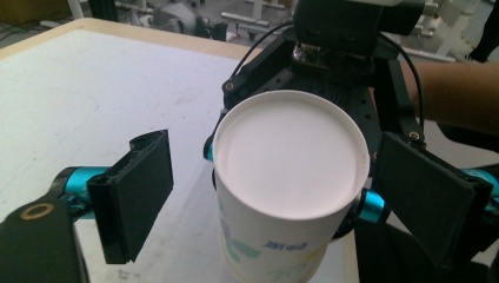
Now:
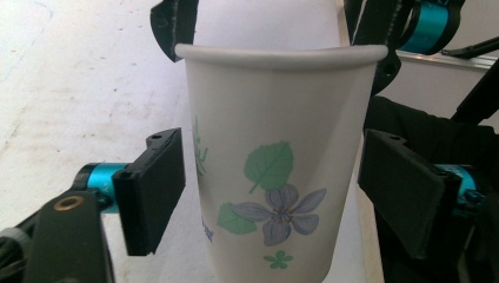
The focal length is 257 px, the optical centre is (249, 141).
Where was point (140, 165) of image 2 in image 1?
on the gripper
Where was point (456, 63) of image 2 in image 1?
hidden
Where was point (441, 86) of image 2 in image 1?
hidden
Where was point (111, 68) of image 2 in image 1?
hidden
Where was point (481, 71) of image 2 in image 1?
hidden
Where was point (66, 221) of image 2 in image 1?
on the gripper
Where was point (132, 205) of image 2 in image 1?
on the gripper
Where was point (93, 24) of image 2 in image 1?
[129, 120]
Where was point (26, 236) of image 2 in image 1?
on the gripper
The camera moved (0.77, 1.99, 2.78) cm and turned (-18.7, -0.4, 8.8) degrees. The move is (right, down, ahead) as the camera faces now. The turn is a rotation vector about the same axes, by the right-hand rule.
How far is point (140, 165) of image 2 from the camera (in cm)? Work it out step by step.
In image 1: it moves with the camera, so can't triangulate
Estimated depth ≈ 7.3 cm
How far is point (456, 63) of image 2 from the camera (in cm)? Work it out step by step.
In image 1: hidden, so can't triangulate
Estimated depth ≈ 105.1 cm
